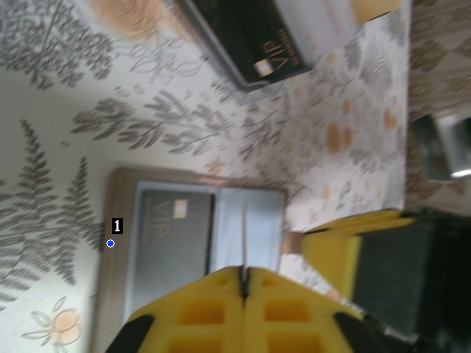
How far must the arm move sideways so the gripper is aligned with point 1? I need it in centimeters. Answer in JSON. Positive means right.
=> {"right_cm": -6.8}
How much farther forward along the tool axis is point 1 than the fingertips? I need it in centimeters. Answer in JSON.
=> {"answer_cm": 4.8}
